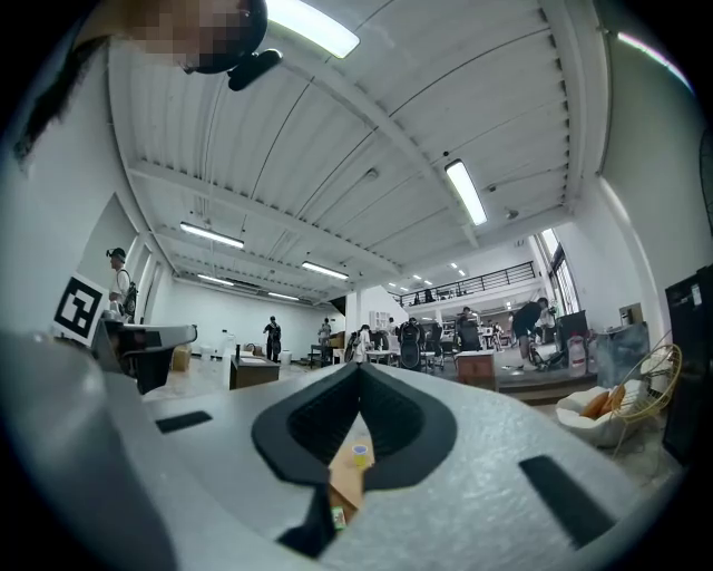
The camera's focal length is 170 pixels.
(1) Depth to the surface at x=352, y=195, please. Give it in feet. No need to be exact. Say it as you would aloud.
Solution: Seven feet
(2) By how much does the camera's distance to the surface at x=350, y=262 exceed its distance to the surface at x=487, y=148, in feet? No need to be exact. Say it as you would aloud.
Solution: Nine feet
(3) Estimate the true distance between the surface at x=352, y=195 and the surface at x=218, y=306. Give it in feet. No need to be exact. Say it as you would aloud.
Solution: Nineteen feet
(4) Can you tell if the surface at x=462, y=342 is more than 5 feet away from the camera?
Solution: Yes
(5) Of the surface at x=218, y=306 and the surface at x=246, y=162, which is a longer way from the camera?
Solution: The surface at x=218, y=306
